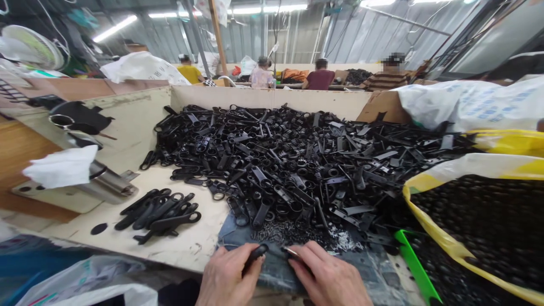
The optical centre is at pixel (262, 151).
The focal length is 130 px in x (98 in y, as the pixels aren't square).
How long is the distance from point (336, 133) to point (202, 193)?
1.627 feet

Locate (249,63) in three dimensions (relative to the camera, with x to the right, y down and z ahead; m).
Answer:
(-0.228, -2.088, 2.391)

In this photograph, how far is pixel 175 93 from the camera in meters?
0.552

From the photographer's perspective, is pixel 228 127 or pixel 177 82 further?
pixel 177 82

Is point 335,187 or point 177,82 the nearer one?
point 335,187

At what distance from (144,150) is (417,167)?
0.868 metres

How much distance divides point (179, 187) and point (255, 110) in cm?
45.0

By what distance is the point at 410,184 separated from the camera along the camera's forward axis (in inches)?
11.91

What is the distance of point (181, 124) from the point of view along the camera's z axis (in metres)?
0.533

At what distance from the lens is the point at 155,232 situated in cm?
28.9

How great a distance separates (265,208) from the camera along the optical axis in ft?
1.092

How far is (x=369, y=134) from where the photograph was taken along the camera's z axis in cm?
49.3

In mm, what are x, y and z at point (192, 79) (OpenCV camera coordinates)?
(-1087, -1503, 2104)

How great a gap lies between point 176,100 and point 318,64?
212.6 centimetres

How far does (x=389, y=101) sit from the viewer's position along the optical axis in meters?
0.458

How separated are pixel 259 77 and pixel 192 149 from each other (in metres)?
2.095

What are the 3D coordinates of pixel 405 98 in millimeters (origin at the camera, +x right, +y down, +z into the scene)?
(465, -231, 432)

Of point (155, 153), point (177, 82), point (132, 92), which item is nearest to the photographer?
point (132, 92)

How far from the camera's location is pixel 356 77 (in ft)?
7.650

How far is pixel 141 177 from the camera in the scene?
0.457 meters

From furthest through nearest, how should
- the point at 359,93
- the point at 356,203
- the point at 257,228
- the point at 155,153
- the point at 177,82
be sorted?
the point at 177,82, the point at 155,153, the point at 359,93, the point at 356,203, the point at 257,228

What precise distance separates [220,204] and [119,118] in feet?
1.452

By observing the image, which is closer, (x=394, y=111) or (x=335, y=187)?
(x=335, y=187)
